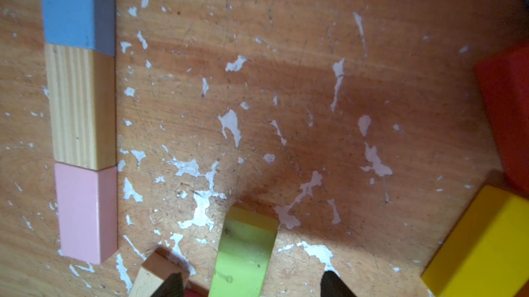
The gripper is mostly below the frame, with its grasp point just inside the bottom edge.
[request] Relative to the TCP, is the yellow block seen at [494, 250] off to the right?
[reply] yep
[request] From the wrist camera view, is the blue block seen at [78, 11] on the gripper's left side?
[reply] yep
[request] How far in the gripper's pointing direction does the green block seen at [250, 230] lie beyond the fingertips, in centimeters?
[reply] About 2.3cm, forward only.
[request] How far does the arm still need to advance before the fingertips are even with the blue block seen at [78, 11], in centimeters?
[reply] I'd say 5.9cm.
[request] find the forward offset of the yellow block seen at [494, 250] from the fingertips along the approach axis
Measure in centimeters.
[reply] 0.7cm.
